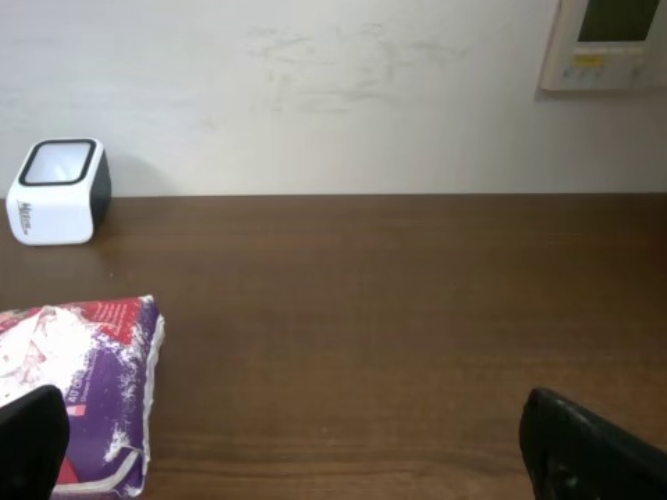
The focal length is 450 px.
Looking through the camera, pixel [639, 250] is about 53.8 centimetres away.
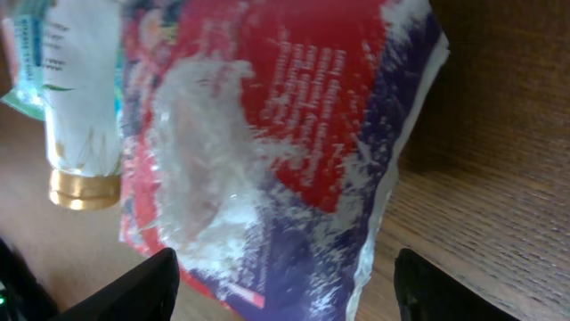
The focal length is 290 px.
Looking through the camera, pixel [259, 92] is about 8.4 centimetres away.
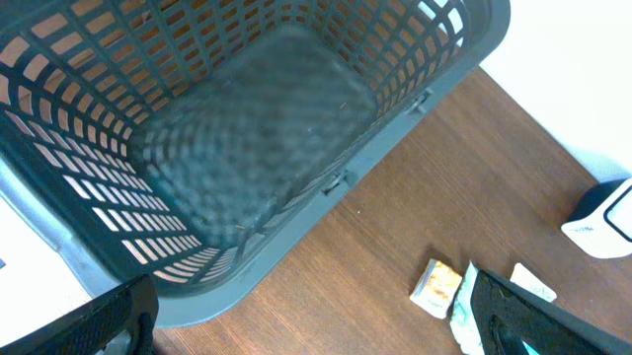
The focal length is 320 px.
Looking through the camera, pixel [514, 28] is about 54.1 centimetres away.
